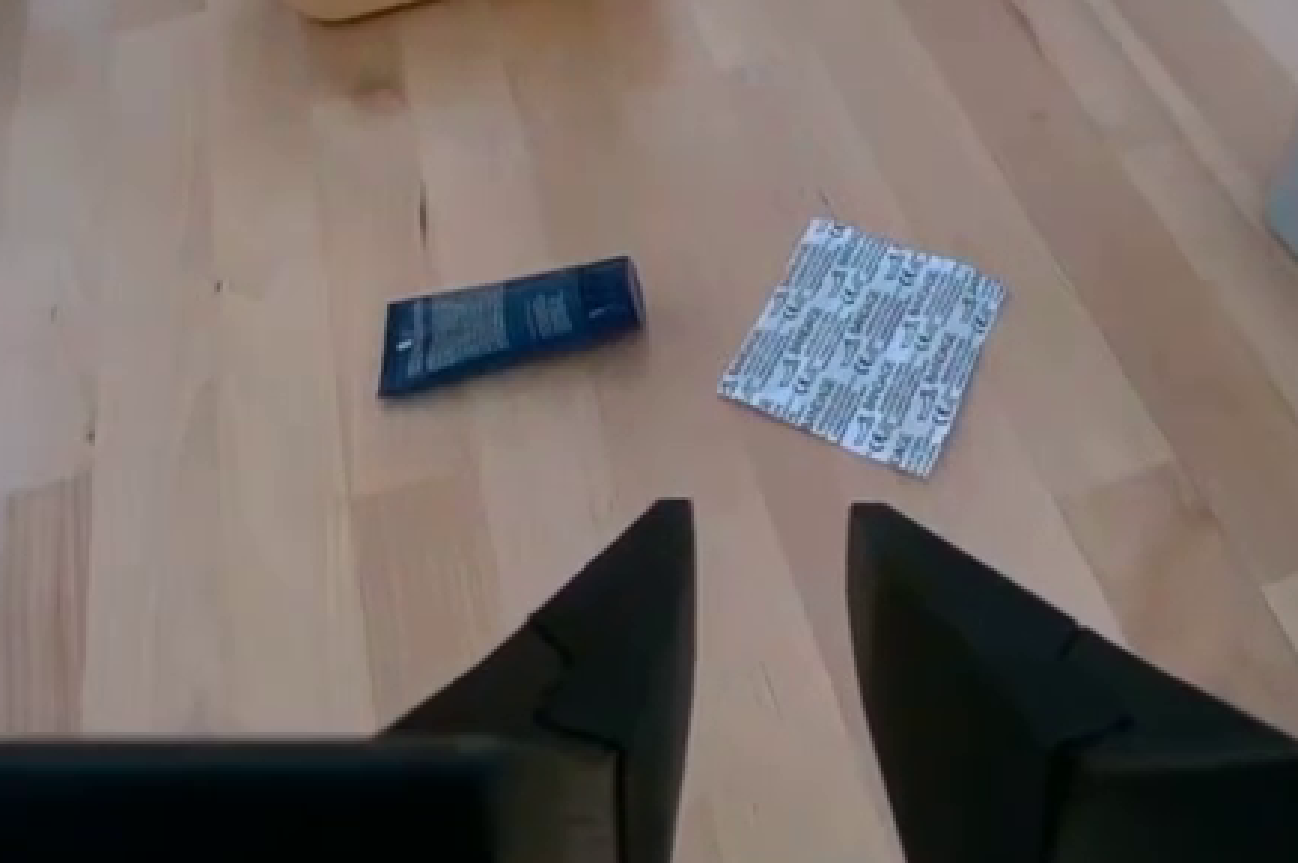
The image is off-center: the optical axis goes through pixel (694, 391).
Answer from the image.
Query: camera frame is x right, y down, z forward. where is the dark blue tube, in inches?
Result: (-2.6, -0.8, 14.0)
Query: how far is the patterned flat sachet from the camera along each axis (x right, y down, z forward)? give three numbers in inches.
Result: (2.6, -0.6, 14.3)
